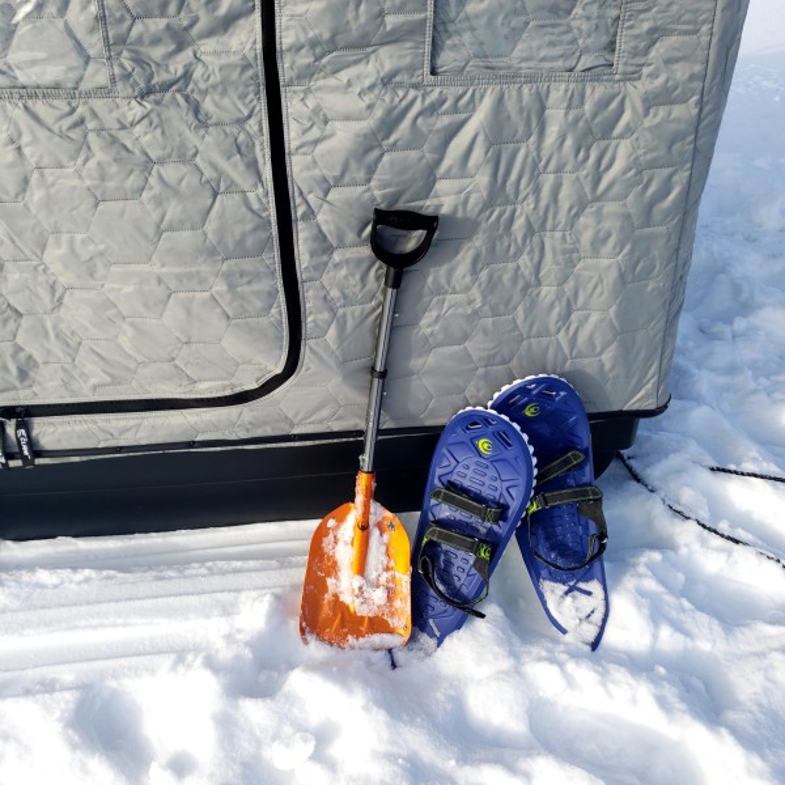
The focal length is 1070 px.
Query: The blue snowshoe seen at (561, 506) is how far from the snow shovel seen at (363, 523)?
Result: 0.42 meters
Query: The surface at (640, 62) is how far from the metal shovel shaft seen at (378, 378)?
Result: 0.73 meters
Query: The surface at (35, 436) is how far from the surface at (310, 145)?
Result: 0.78 meters
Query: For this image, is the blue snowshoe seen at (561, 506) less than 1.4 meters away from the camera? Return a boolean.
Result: false
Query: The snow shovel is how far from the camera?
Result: 2.11 meters
